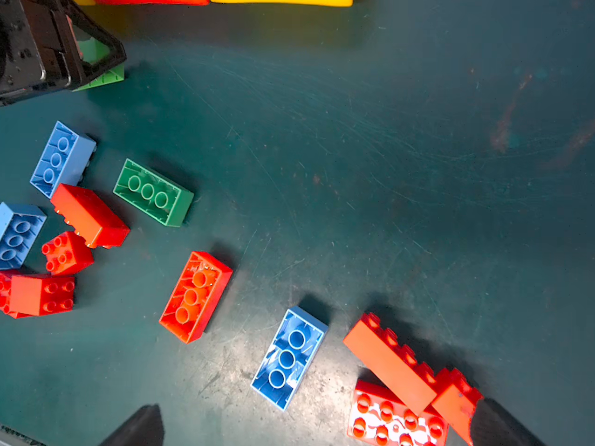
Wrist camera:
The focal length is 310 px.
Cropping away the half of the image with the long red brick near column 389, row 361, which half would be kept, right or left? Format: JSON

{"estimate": "left"}

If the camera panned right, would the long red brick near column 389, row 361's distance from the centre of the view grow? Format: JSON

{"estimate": "no"}

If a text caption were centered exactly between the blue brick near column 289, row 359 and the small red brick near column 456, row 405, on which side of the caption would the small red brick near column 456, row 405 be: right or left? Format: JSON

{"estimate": "right"}

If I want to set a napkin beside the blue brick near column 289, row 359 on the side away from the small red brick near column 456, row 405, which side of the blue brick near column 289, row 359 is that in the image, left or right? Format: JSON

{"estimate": "left"}

